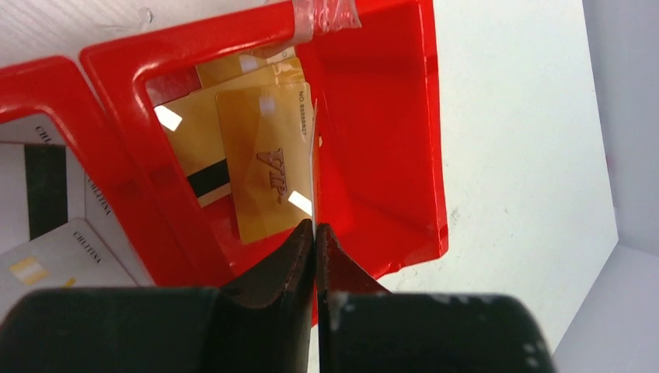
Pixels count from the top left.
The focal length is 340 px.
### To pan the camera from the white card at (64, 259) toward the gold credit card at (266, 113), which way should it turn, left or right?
right

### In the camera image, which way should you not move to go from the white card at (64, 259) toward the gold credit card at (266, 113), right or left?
left

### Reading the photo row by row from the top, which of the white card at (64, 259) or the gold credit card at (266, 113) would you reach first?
the gold credit card

